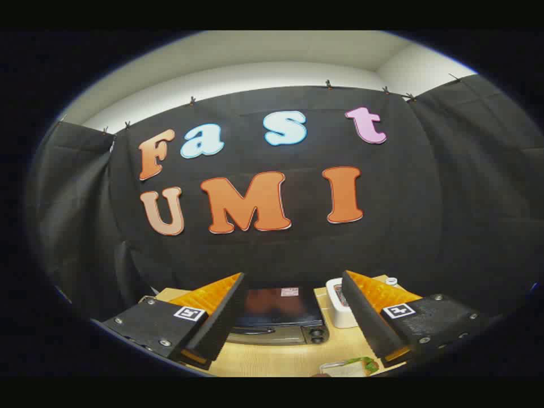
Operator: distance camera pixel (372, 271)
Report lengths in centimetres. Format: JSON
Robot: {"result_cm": 72.6}
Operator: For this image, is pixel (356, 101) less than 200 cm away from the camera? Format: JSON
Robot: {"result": true}
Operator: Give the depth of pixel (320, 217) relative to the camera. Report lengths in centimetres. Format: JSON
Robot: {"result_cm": 74.9}
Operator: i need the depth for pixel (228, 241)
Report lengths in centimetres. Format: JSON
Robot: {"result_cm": 78.8}
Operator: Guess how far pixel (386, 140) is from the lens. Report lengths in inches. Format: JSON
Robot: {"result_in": 28.8}
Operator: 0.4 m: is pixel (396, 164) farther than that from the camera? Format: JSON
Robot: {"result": true}
